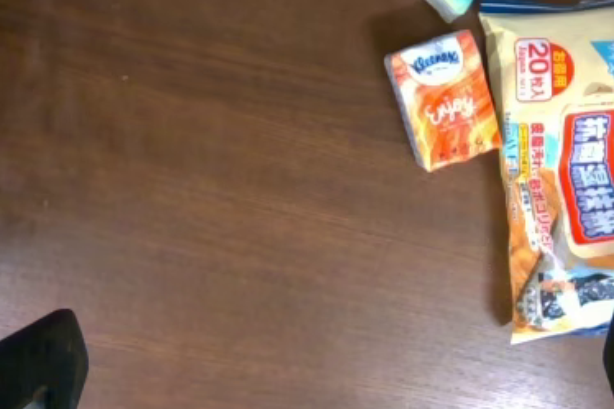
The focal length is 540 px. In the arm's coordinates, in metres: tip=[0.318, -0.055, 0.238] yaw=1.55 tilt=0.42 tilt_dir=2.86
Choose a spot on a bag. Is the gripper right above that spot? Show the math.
Bag: pixel (590, 59)
Where the gripper would land: (305, 179)
Offset right in the image ≈ 0.169 m
Offset up in the image ≈ 0.076 m
Image right, in the arm's axes = (cos(yaw), sin(yaw)) = (cos(1.55), sin(1.55)) = (0.021, 1.000)
Image up, in the arm's axes = (-sin(yaw), cos(yaw)) = (-1.000, 0.021)
Move = offset right × image right + offset up × image up = 0.169 × (0.021, 1.000) + 0.076 × (-1.000, 0.021) = (-0.072, 0.171) m
New position = tip + move = (0.318, -0.055) + (-0.072, 0.171) = (0.246, 0.116) m
Length of the move = √((-0.072)² + 0.171²) = 0.186 m
Lined up (within 0.02 m)? 0.186 ≥ 0.02, so no
